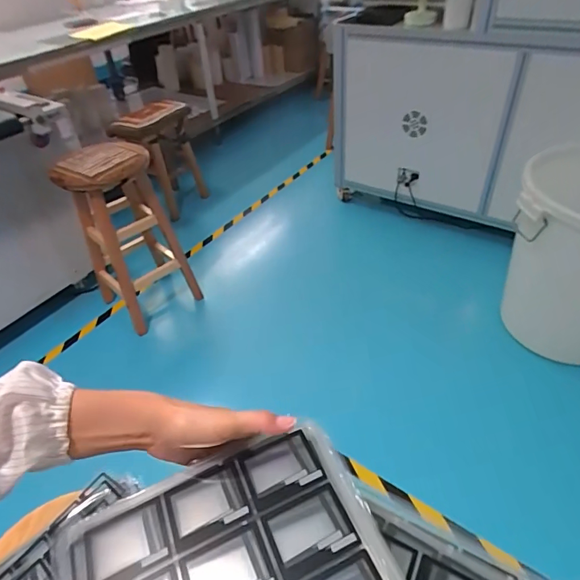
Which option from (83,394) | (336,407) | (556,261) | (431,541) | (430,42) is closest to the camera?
(83,394)

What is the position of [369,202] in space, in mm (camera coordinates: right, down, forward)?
(407, -451, 2185)

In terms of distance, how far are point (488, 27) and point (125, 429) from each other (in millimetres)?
1628

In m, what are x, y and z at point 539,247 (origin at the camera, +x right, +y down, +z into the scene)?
(0.701, -0.119, 1.196)

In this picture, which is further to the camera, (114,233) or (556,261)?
(114,233)

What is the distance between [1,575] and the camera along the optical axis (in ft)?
2.001

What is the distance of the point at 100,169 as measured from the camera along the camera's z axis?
1415mm

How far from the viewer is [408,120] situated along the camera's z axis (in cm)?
178.2

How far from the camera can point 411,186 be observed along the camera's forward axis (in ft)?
6.490

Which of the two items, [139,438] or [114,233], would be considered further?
[114,233]

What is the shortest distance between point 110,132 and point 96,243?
3.331 feet

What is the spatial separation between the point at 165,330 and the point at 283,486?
5.512 ft

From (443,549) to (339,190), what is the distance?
1.959 m

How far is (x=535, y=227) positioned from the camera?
3.780 feet

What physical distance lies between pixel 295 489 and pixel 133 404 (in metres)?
0.148

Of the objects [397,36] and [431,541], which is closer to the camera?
[431,541]

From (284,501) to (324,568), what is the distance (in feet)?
0.180

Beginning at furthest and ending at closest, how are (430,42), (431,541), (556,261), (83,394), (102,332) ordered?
1. (102,332)
2. (430,42)
3. (556,261)
4. (431,541)
5. (83,394)

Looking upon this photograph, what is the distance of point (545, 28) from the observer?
1567mm

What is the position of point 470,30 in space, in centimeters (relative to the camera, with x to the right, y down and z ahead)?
(61.7, -88.5, 145.4)

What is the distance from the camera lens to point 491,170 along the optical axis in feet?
5.424

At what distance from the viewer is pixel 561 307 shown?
1319 millimetres

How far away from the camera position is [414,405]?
217.2 centimetres
